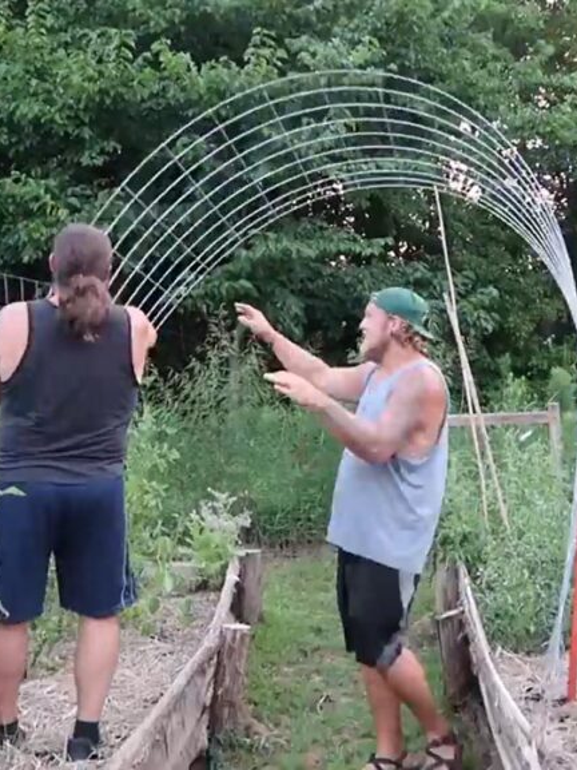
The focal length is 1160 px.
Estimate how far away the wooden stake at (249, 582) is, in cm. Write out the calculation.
Edge pixels: (249, 549), (247, 624)
Real size ≈ 38.7 cm
Size in the image = sqrt((249 - 247)^2 + (624 - 549)^2) = 75 px
Depth = focal length * real size / size in the image = 1160 * 38.7 / 75 = 598.6 cm
